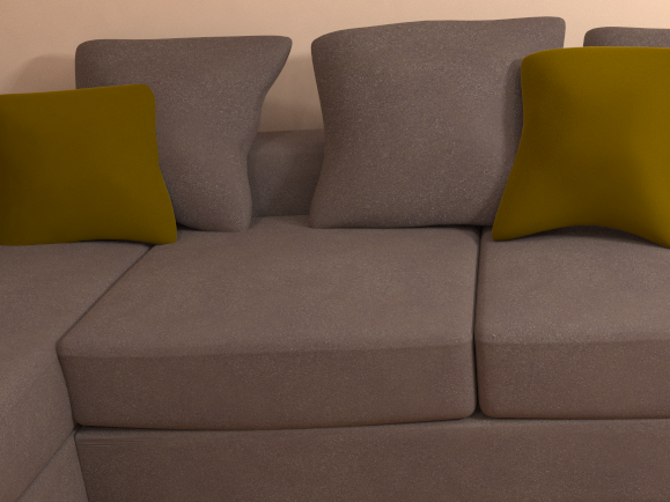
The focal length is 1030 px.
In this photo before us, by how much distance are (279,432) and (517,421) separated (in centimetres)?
58

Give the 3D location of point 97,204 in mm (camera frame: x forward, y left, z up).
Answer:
(3118, 694, 136)

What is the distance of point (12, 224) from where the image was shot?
3173 mm

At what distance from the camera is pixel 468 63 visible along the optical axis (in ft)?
9.74

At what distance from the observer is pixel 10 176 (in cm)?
319

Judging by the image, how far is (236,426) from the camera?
2494mm

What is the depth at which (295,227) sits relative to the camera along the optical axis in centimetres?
316

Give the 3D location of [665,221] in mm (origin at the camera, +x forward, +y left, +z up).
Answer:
(2568, -847, 77)

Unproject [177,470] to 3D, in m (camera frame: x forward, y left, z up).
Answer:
(2.57, 0.39, -0.54)

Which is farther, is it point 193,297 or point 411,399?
point 193,297

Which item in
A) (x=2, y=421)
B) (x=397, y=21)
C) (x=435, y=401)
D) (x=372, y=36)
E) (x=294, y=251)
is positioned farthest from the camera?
(x=397, y=21)

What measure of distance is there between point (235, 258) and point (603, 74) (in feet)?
3.66

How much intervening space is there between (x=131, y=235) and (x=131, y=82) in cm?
50

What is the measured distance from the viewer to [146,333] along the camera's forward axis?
8.17 feet

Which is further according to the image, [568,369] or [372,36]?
[372,36]

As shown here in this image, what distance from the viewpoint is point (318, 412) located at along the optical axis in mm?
2445

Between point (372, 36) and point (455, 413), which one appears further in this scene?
point (372, 36)

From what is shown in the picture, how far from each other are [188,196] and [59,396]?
894 millimetres

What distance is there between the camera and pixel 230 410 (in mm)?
2477

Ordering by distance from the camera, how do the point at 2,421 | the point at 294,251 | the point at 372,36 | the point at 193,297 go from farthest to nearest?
the point at 372,36
the point at 294,251
the point at 193,297
the point at 2,421

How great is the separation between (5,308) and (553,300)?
4.52 ft

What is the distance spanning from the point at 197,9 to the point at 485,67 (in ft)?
3.85

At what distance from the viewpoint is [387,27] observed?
3115mm
